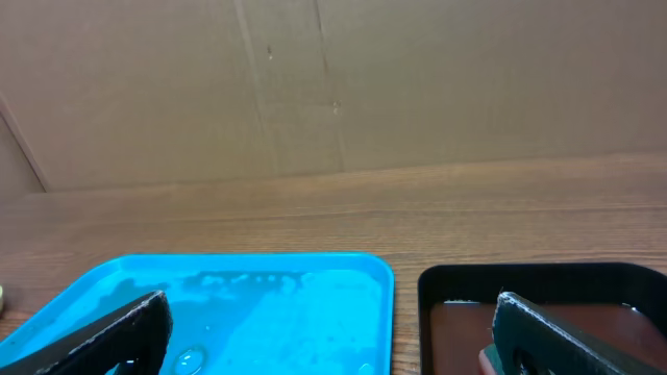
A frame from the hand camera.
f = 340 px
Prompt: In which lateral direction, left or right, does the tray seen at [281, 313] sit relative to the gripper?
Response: left

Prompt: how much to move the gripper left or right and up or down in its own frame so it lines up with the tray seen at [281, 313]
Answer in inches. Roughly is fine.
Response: 2 to the left, 8 down

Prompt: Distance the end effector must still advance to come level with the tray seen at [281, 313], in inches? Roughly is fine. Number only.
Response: 7

